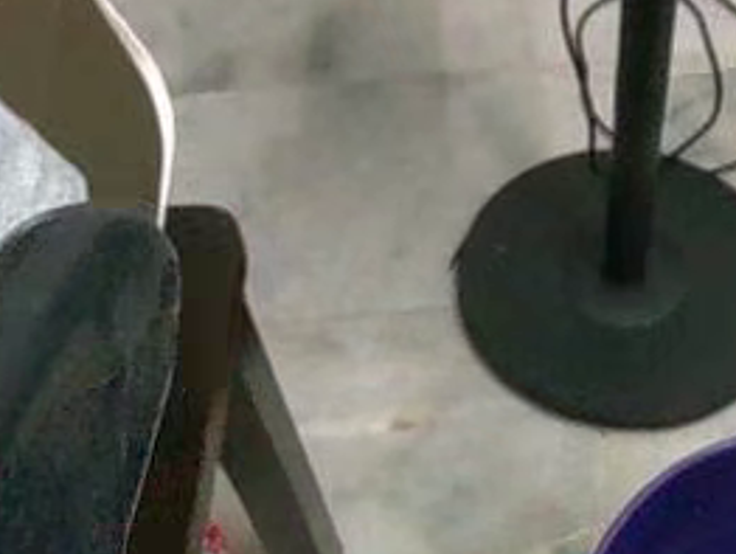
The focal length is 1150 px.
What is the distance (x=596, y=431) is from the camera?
3.017 ft

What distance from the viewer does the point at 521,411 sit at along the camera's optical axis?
3.067ft

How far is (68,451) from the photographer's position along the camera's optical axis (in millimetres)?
78

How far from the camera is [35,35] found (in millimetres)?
373

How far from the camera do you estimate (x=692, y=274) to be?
3.170 ft

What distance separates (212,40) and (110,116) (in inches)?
31.97

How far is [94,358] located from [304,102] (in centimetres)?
107.5

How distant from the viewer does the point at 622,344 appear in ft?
3.080

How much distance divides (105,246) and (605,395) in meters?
0.859

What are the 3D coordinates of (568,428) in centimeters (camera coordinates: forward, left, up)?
(92.3, -16.2, -12.2)

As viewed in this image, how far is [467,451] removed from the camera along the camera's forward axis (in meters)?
0.922

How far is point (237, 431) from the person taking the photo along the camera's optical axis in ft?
2.212

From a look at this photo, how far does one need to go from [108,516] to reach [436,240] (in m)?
0.950

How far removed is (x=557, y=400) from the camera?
3.022 feet

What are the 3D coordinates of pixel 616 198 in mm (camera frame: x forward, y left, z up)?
(889, -196, 62)

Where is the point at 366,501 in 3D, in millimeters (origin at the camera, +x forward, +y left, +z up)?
(907, 0, -175)

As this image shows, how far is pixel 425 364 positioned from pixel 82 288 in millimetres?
889
